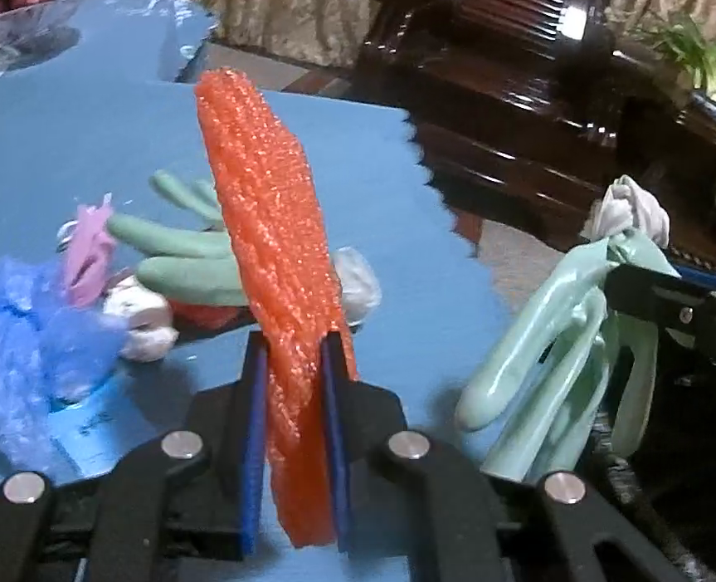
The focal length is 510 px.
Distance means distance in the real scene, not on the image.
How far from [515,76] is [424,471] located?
167.5 centimetres

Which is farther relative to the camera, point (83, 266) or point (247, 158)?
point (83, 266)

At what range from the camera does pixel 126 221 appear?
0.869 ft

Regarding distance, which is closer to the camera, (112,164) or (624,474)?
(624,474)

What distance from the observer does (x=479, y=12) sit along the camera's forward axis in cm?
161.2

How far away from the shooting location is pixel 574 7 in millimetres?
1521

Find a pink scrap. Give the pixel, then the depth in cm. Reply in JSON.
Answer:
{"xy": [91, 254], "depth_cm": 27.2}

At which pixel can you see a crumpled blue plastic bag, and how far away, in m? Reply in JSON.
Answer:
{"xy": [17, 354], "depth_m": 0.198}

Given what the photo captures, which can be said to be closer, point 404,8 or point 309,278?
point 309,278

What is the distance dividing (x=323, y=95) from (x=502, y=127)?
87.3 cm

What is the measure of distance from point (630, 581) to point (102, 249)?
0.978 ft

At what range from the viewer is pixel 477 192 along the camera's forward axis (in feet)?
4.815

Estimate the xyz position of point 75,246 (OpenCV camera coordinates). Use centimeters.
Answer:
(-16.7, -2.3, 26.9)

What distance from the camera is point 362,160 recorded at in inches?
19.40

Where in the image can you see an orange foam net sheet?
[278,279]

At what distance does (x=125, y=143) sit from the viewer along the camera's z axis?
0.422 m

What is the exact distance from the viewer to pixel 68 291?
255 millimetres

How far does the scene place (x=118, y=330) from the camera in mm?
240

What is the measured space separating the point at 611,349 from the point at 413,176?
0.346m

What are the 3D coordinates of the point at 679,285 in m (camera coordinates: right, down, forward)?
(0.118, 0.002, 0.160)
